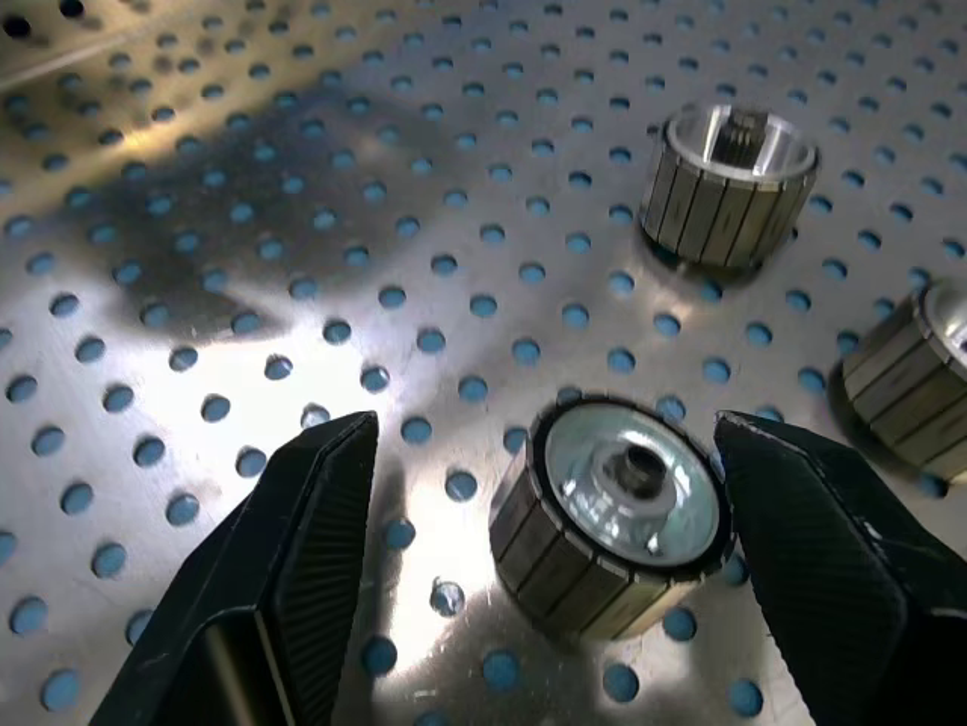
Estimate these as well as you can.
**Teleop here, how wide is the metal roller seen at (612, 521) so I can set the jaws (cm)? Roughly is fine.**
Roughly 4cm.

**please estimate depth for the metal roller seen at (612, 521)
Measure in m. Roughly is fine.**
Close to 0.09m.

